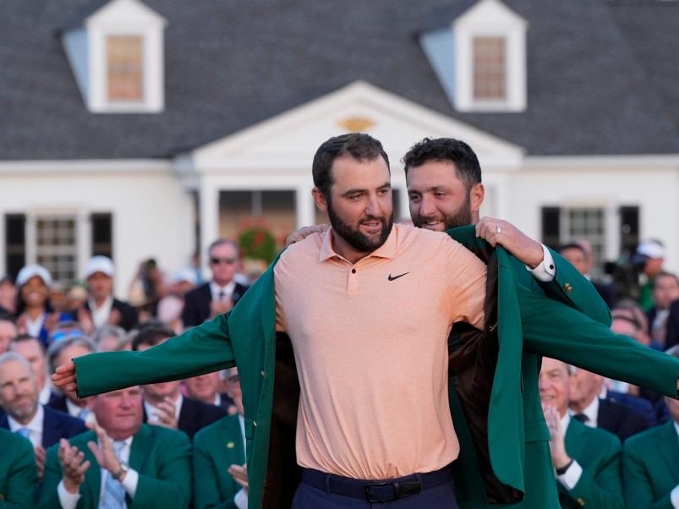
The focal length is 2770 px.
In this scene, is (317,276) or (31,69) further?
(31,69)

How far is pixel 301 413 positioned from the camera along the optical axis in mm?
9370

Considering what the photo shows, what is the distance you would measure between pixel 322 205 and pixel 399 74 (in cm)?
4055

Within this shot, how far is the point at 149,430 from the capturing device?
13.9 meters

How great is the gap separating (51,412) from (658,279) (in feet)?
34.7

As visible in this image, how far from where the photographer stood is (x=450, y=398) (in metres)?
9.49

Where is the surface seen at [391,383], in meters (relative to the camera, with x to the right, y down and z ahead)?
(0.17, 0.42, 8.94)

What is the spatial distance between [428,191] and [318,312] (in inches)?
57.0

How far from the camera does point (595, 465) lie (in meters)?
13.4

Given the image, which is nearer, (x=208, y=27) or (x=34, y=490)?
(x=34, y=490)

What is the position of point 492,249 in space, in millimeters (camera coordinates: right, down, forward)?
(521, -16, 9407)

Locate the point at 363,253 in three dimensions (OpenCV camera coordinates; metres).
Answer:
(0.08, 0.00, 9.13)

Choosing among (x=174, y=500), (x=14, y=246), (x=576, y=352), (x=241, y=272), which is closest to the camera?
(x=576, y=352)

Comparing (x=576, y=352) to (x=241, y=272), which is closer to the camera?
(x=576, y=352)

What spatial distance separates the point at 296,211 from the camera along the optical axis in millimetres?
46995

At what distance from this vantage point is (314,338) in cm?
913

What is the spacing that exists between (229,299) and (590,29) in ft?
97.3

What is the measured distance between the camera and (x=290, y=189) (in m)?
46.8

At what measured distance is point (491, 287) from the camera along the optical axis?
9227 millimetres

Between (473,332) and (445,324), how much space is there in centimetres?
29

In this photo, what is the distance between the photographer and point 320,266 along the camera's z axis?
30.6 feet

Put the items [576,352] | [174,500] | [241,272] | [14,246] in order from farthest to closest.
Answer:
[14,246], [241,272], [174,500], [576,352]

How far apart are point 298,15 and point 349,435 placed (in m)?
42.5
